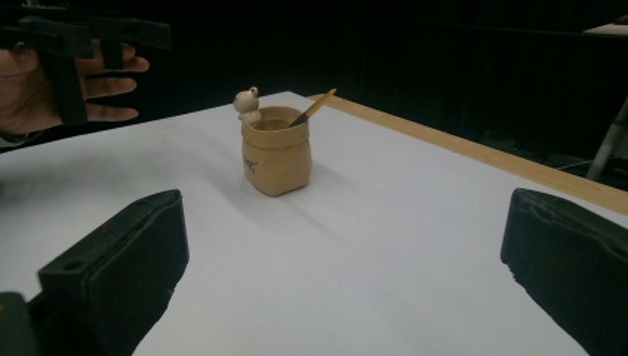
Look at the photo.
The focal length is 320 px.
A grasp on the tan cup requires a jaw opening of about 7.0cm.
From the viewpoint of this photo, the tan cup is 31.9cm away.
